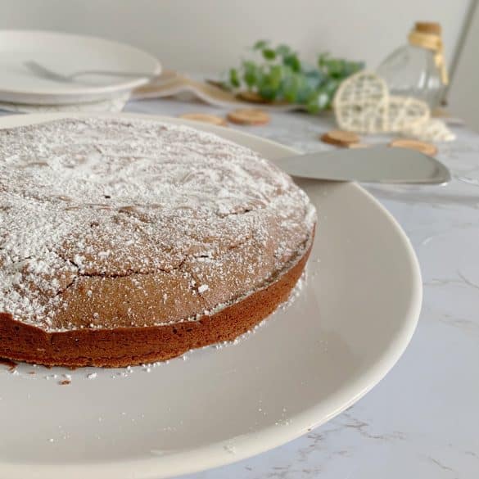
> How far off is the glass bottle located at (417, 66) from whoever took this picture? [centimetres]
Close to 98.3 centimetres.
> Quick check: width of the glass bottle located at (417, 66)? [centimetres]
I'd estimate 9.4 centimetres.
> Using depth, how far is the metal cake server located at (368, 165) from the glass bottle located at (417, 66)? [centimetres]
About 34.2 centimetres.
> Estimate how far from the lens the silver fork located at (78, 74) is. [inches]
It's 33.9 inches away.
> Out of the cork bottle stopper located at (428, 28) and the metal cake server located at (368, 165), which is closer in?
The metal cake server is closer to the camera.
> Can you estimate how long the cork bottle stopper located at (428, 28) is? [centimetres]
I'd guess 3.3 centimetres.
